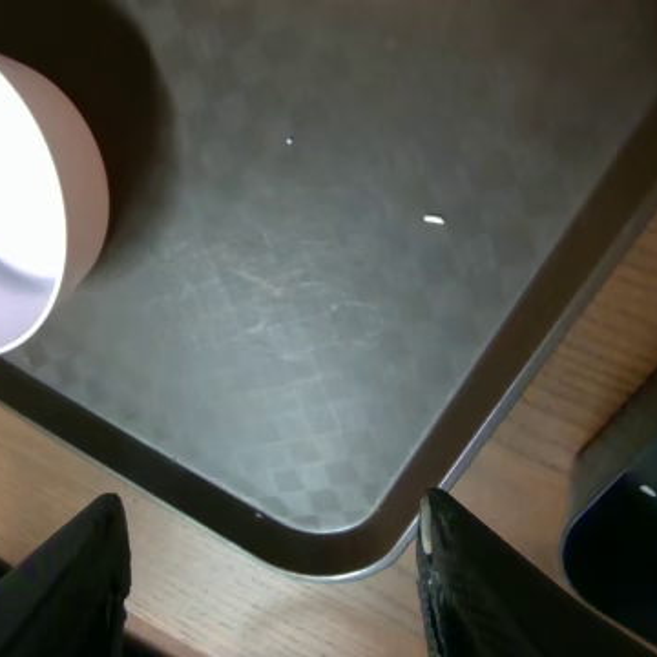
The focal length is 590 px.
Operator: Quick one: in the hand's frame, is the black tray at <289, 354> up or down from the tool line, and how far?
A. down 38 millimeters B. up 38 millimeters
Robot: A
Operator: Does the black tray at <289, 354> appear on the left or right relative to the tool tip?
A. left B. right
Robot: B
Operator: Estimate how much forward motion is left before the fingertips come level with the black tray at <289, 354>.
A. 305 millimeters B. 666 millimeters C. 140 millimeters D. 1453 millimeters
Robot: C
